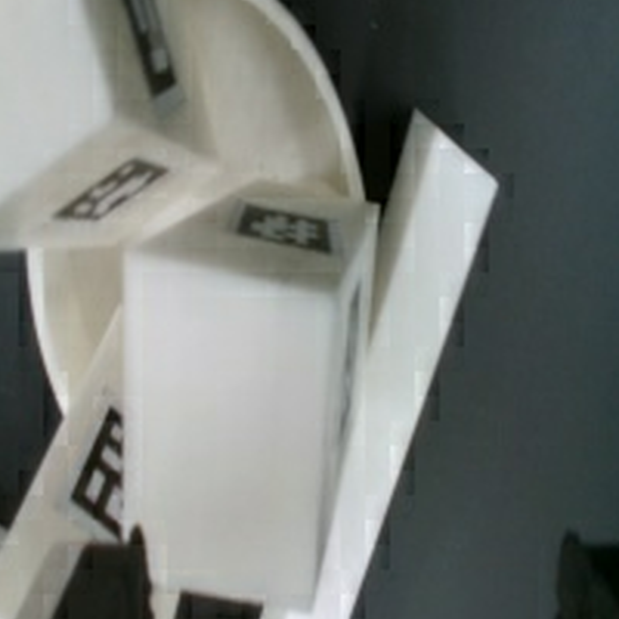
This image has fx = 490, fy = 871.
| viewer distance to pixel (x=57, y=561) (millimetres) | 74 |
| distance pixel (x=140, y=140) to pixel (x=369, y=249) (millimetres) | 60 |
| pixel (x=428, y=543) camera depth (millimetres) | 199 |
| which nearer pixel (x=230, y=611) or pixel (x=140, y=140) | pixel (x=140, y=140) |
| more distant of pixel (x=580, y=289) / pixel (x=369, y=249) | pixel (x=580, y=289) |
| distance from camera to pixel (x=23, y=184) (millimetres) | 79 |
